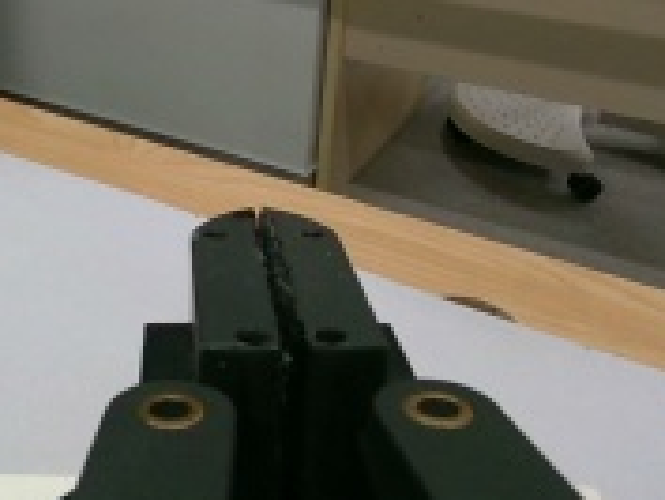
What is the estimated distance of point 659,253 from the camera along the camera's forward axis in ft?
5.47

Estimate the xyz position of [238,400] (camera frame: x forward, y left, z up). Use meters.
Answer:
(0.080, 0.009, -0.015)

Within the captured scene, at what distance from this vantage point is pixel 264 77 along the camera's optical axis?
1.59 metres

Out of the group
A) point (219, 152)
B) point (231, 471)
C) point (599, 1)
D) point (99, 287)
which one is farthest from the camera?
point (219, 152)

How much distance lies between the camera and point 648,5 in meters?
1.32

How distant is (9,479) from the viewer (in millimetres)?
246

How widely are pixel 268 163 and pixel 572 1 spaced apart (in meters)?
0.63

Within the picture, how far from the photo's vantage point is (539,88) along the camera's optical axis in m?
1.44

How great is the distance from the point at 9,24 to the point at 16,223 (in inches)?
60.90

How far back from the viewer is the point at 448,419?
0.07m

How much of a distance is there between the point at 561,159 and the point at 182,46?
2.719 ft

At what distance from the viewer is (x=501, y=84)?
1458 mm

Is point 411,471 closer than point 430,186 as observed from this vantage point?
Yes

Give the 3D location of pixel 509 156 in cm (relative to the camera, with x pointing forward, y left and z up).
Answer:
(185.2, -37.1, 20.4)

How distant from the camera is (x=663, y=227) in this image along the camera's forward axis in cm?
176.0

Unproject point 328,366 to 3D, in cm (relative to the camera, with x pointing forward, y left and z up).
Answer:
(7.9, 0.1, -1.1)

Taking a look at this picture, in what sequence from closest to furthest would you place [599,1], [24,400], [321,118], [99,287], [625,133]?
[24,400], [99,287], [599,1], [321,118], [625,133]

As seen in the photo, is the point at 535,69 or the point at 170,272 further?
the point at 535,69

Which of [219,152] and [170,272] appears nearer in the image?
[170,272]

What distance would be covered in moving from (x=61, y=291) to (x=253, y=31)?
4.126ft

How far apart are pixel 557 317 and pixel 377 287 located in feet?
0.30

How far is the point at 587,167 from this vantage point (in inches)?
71.40
